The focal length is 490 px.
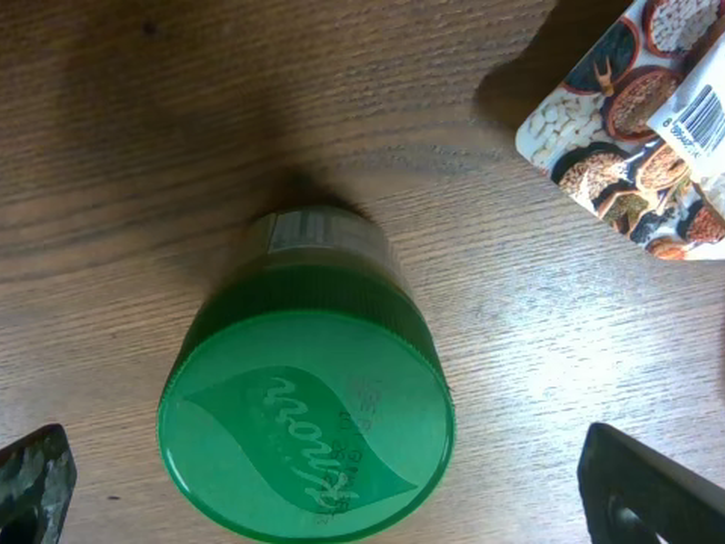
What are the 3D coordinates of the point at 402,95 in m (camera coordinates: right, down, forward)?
(0.013, -0.058, 0.161)

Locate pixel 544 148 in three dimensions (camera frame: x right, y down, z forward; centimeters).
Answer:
(5.5, -3.7, 15.1)

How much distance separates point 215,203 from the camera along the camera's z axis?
170 mm

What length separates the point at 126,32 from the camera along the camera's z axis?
5.81 inches

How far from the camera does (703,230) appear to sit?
0.541 ft

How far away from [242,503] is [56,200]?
0.124m

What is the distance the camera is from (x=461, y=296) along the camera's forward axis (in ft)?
0.625

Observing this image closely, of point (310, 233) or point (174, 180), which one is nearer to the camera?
point (310, 233)

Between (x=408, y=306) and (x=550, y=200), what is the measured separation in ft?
0.297

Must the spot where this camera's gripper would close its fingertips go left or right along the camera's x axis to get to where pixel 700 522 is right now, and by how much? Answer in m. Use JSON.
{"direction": "right", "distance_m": 0.051}

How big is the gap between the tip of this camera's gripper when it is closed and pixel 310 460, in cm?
1.7

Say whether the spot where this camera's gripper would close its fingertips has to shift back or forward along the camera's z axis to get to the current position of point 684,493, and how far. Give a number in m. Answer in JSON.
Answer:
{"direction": "back", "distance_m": 0.024}

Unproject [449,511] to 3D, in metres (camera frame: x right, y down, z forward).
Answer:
(0.040, 0.112, 0.232)

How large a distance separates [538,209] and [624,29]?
60 mm

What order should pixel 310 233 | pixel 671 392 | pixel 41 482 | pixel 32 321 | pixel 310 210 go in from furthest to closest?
pixel 671 392 > pixel 32 321 > pixel 310 210 > pixel 310 233 > pixel 41 482

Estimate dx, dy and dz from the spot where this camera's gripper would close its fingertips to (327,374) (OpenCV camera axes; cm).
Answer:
(-0.1, -1.4, 0.6)

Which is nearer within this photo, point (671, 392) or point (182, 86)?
point (182, 86)

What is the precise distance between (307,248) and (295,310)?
0.031m

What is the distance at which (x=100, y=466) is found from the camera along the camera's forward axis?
8.24 inches

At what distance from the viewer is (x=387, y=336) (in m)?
0.098

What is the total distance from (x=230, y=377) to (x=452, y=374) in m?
0.124

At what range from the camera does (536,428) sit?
8.54 inches

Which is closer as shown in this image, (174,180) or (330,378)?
(330,378)

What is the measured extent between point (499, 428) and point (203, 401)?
0.153m

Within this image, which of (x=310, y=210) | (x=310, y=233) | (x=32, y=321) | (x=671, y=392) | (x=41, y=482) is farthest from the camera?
(x=671, y=392)

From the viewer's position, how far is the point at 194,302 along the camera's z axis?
0.601 feet

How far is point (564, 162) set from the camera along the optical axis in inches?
5.95
